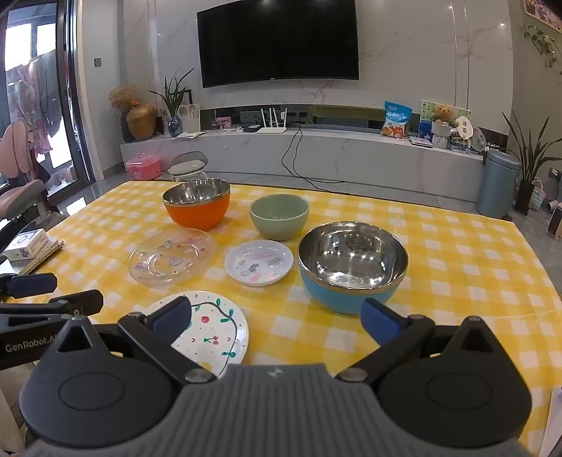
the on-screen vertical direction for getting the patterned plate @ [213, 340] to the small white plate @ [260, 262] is up
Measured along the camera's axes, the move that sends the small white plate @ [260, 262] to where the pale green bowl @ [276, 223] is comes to 23 millimeters to the right, 57 millimeters up and 4 millimeters forward.
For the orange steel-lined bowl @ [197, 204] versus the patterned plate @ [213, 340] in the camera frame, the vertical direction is up.
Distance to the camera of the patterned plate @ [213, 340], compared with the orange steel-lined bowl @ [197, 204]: closer.
